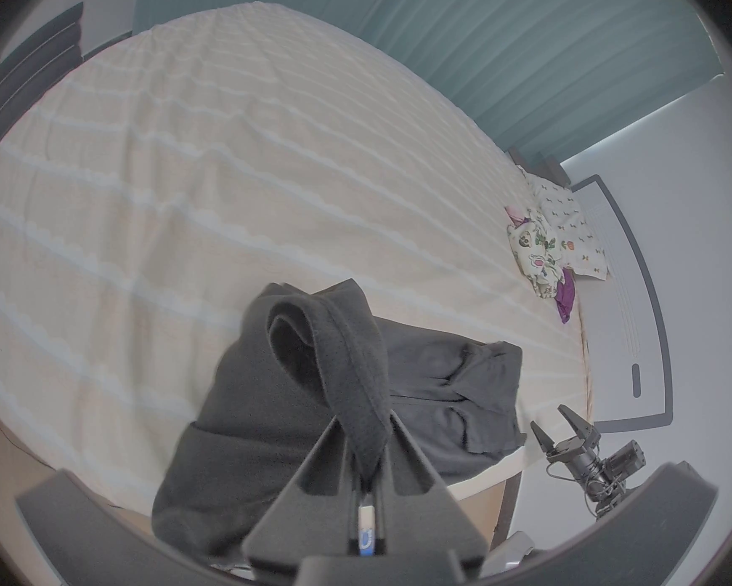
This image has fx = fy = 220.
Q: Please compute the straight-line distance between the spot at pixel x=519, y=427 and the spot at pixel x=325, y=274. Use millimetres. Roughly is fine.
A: 466 mm.
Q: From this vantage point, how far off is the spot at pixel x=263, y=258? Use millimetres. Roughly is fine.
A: 186 mm.
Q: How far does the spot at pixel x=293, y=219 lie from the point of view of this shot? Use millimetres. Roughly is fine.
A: 213 mm.
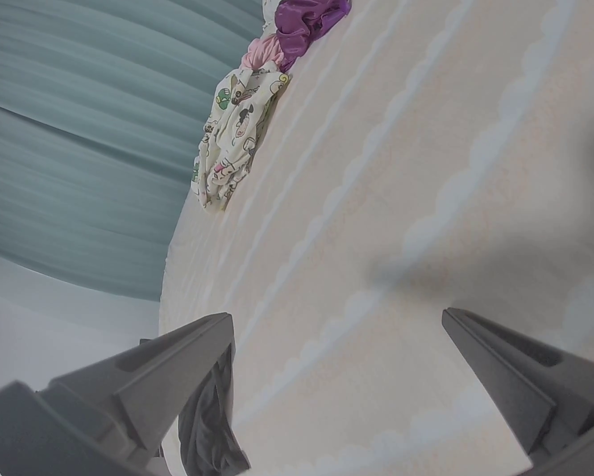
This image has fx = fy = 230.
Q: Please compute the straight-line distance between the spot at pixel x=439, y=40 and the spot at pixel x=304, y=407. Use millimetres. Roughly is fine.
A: 288 mm.
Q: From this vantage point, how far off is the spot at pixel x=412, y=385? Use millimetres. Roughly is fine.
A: 97 mm.
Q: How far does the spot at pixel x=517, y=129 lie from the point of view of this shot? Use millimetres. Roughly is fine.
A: 68 mm.
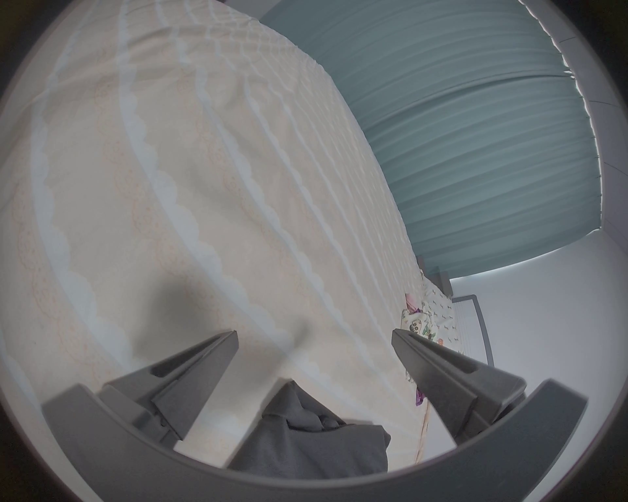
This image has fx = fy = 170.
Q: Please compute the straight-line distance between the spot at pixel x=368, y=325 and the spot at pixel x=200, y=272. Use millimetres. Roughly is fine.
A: 266 mm.
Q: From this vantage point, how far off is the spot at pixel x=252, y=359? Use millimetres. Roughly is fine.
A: 107 mm.
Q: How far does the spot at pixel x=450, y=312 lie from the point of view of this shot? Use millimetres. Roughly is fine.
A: 1036 mm.
